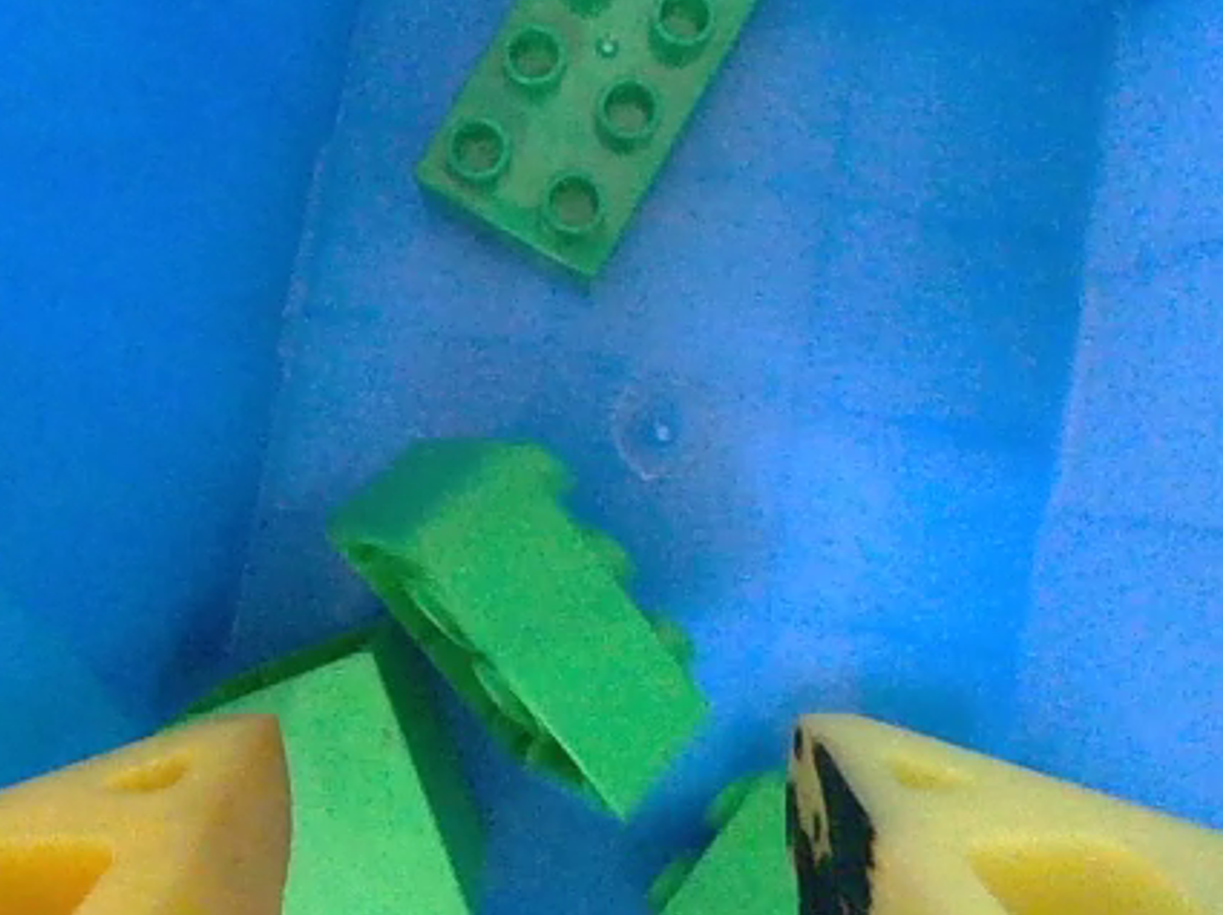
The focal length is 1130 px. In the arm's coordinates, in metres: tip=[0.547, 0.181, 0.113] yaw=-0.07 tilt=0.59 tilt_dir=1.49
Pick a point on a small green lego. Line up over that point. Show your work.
Small green lego: pixel (505, 588)
Going straight down, the gripper lands at: (533, 684)
Gap right in the picture ≈ -0.004 m
Gap up in the picture ≈ 0.012 m
Picture right, in the arm's axes = (cos(yaw), sin(yaw)) = (cos(-0.07), sin(-0.07)) = (0.998, -0.070)
Picture up, in the arm's axes = (-sin(yaw), cos(yaw)) = (0.070, 0.998)
Move = gap right × picture right + gap up × picture up = -0.004 × (0.998, -0.070) + 0.012 × (0.070, 0.998) = (-0.003, 0.012) m
Target = tip + move = (0.547, 0.181) + (-0.003, 0.012) = (0.544, 0.193) m
Distance to move = √((-0.003)² + 0.012²) = 0.012 m
Lined up to begin with (within 0.02 m)? 0.012 < 0.02, so yes
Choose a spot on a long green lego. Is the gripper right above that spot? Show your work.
Long green lego: pixel (574, 107)
Going straight down, the gripper lands at: (533, 684)
Gap right in the picture ≈ 0.007 m
Gap up in the picture ≈ 0.081 m
Picture right, in the arm's axes = (cos(yaw), sin(yaw)) = (cos(-0.07), sin(-0.07)) = (0.998, -0.070)
Picture up, in the arm's axes = (-sin(yaw), cos(yaw)) = (0.070, 0.998)
Move = gap right × picture right + gap up × picture up = 0.007 × (0.998, -0.070) + 0.081 × (0.070, 0.998) = (0.013, 0.080) m
Target = tip + move = (0.547, 0.181) + (0.013, 0.080) = (0.560, 0.261) m
Distance to move = √(0.013² + 0.080²) = 0.081 m
Lined up (within 0.02 m)? 0.081 ≥ 0.02, so no
